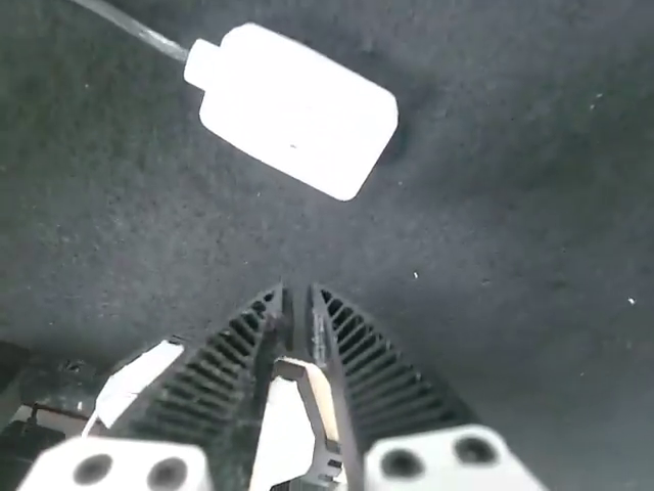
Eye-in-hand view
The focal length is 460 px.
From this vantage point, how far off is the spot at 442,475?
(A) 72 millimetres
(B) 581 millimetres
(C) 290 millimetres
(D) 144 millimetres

(A) 72 millimetres

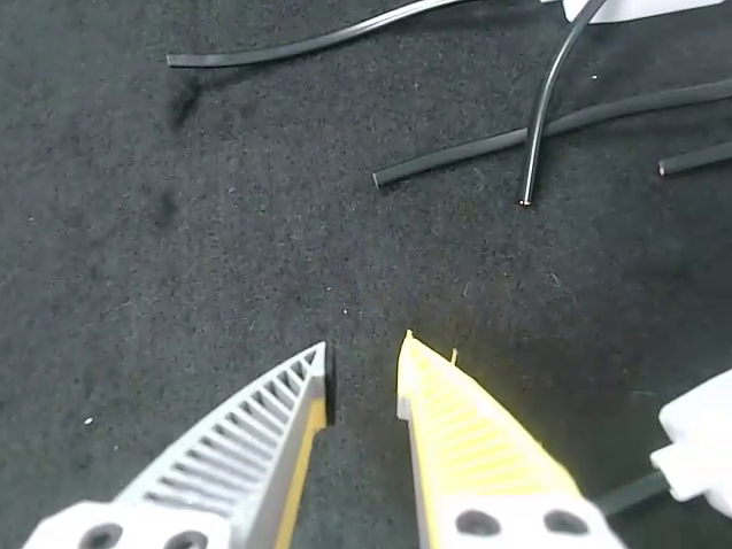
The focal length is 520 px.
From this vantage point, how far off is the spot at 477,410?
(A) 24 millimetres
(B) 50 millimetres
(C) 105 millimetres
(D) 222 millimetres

(C) 105 millimetres

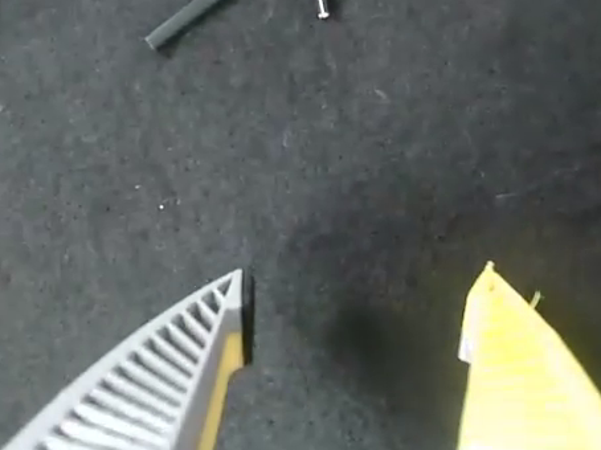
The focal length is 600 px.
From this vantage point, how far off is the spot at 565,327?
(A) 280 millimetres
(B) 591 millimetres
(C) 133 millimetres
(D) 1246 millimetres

(C) 133 millimetres

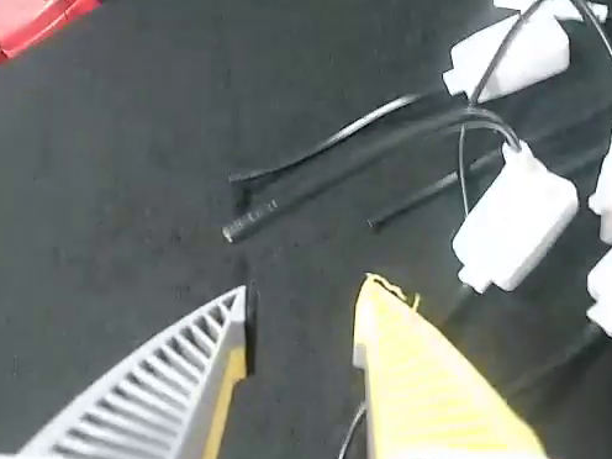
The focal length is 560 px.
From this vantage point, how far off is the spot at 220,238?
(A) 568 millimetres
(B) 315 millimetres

(B) 315 millimetres

